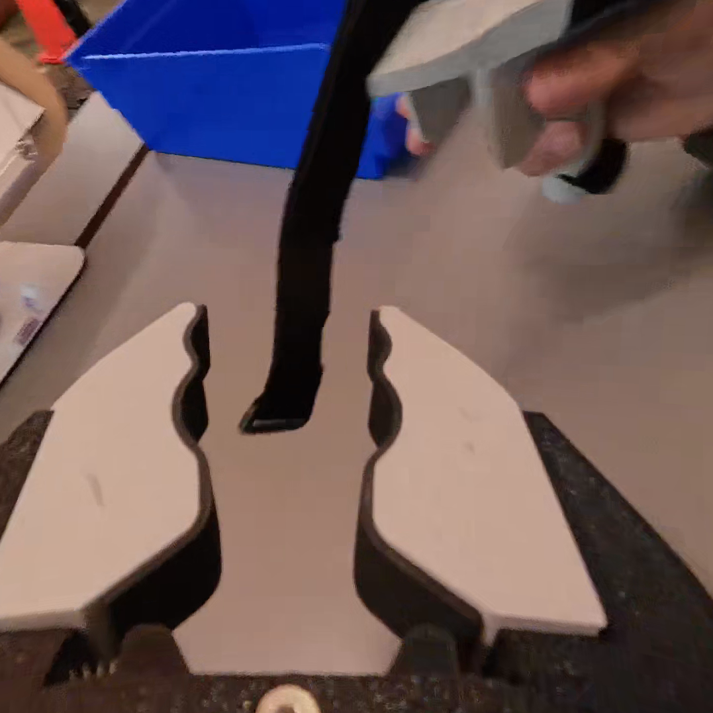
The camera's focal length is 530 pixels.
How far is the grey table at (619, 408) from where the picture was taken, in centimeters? 23.9 centimeters
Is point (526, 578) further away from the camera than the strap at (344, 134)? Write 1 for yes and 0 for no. 0
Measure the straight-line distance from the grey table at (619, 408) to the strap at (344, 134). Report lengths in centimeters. 16.5 centimeters
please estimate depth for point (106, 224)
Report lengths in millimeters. 449 millimeters
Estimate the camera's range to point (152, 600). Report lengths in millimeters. 64 millimeters
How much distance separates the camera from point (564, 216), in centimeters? 30.4 centimeters
